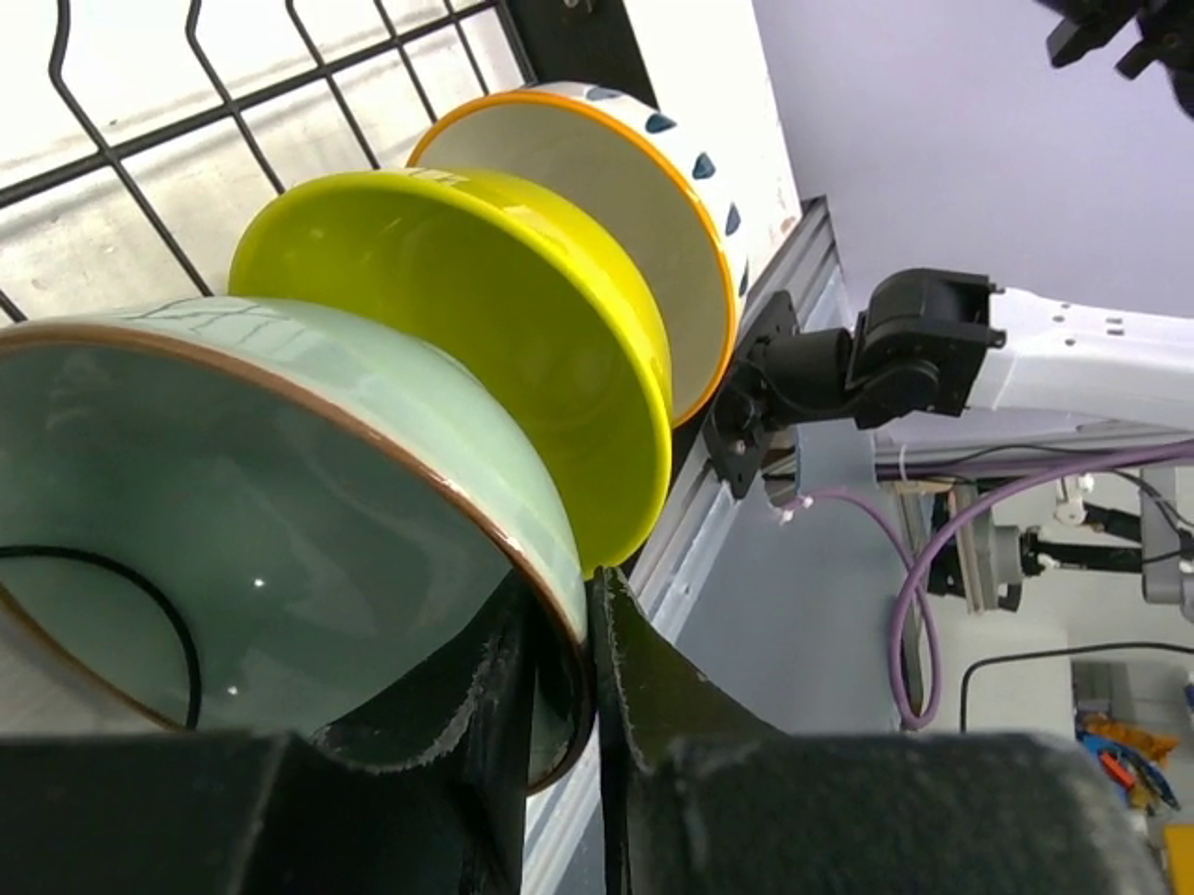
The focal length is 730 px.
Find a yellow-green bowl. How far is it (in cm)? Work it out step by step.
Pixel: (474, 261)
Edge pixels: (317, 180), (670, 460)
Apparent span = √((670 - 317)² + (460 - 180)²) = 451 px
Physical span ≈ 9.2 cm
Distance from the camera = focal length · physical span / apparent span = 730 · 9.2 / 451 = 14.9 cm
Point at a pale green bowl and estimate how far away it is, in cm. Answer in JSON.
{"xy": [329, 495], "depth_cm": 17.1}
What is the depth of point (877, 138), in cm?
67.4
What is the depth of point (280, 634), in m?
0.17
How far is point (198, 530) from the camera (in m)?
0.16
